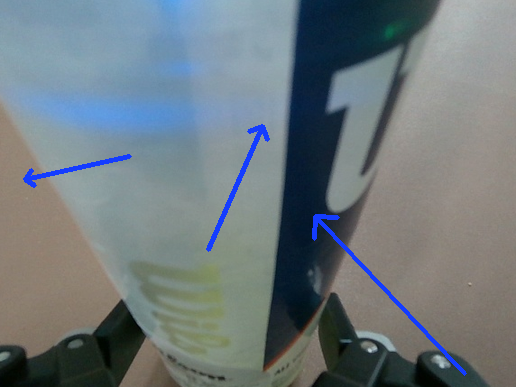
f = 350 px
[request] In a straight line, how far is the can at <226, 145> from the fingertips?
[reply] 0.125m
